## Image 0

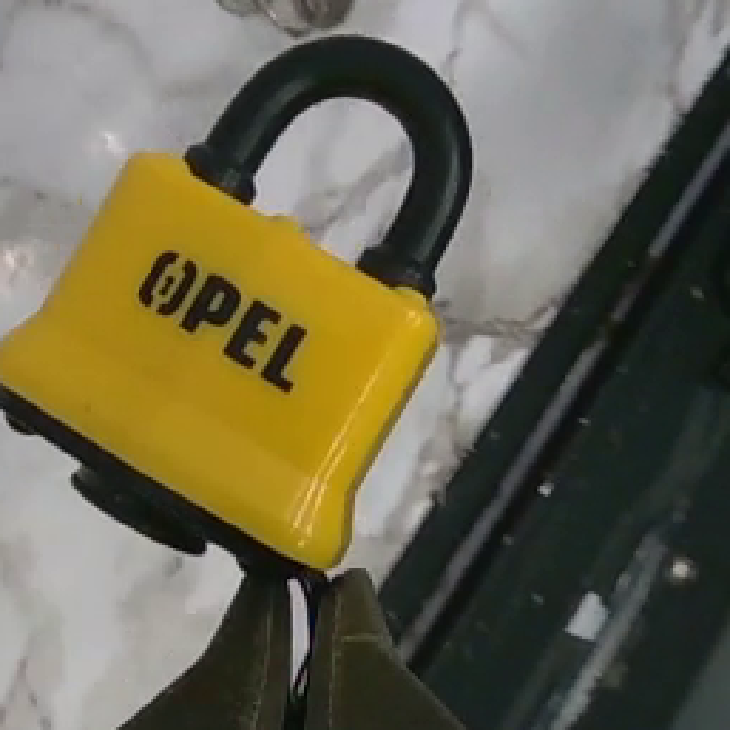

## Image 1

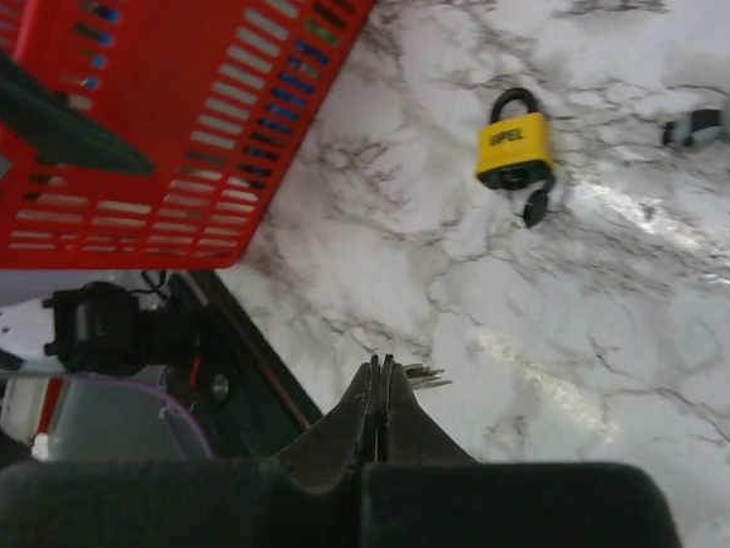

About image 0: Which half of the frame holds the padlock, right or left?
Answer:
left
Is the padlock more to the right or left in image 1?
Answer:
right
